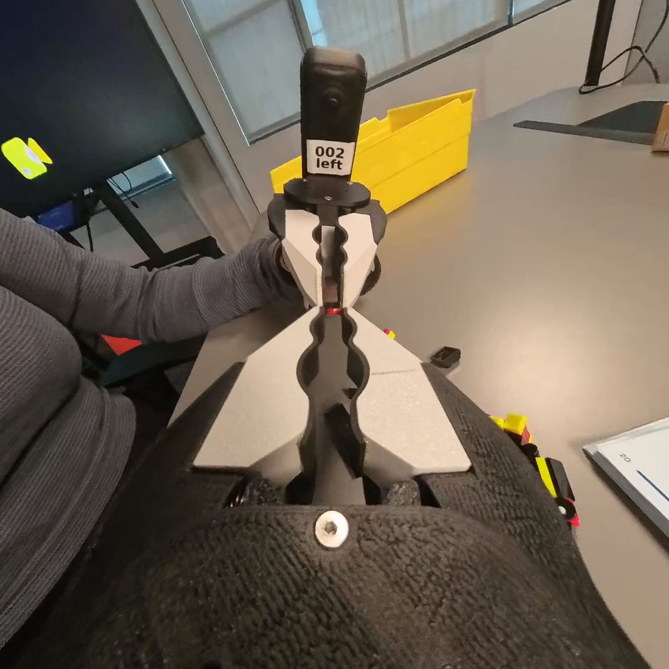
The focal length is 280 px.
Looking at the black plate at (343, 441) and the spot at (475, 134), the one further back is the spot at (475, 134).
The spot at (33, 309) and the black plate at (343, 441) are 31.8cm apart.
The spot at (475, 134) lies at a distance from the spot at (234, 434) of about 76.6cm.
